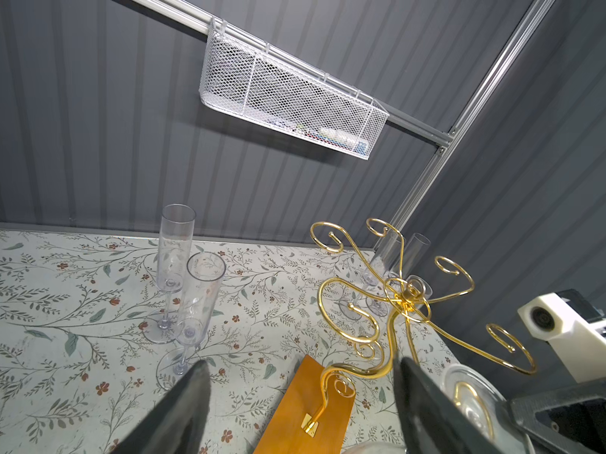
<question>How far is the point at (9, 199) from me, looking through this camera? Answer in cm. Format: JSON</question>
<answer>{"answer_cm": 52.1}</answer>
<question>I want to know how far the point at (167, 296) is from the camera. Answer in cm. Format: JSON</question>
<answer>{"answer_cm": 44.8}</answer>
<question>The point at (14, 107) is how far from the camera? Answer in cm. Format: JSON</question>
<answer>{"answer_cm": 44.4}</answer>
